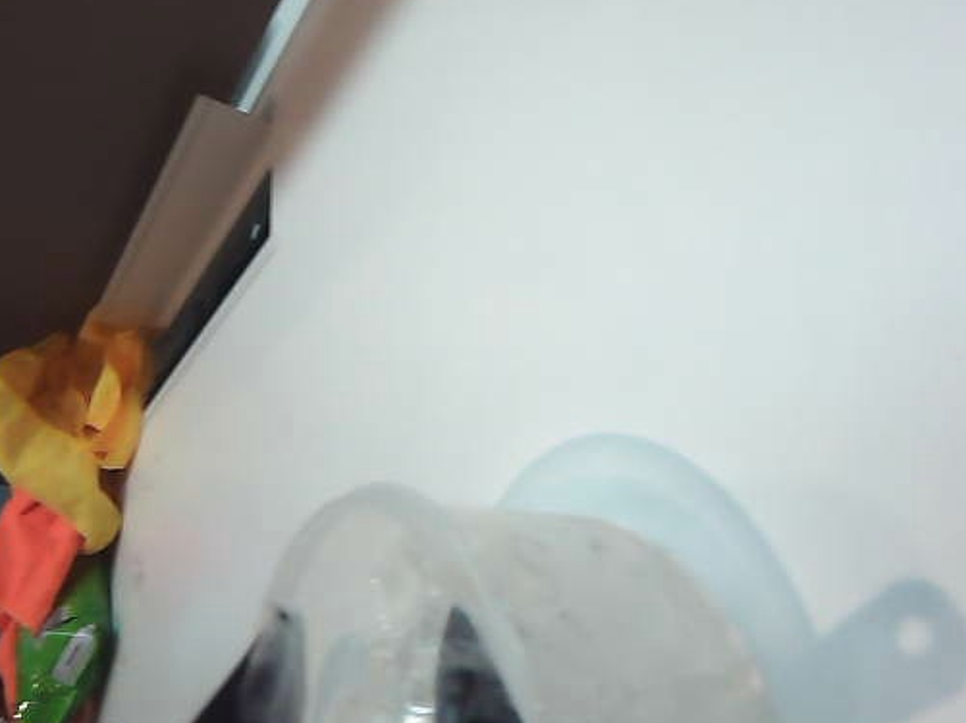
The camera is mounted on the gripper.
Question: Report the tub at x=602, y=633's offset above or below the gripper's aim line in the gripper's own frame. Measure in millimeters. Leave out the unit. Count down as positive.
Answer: 88

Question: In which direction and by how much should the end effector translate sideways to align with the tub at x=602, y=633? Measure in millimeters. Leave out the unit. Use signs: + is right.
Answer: 40

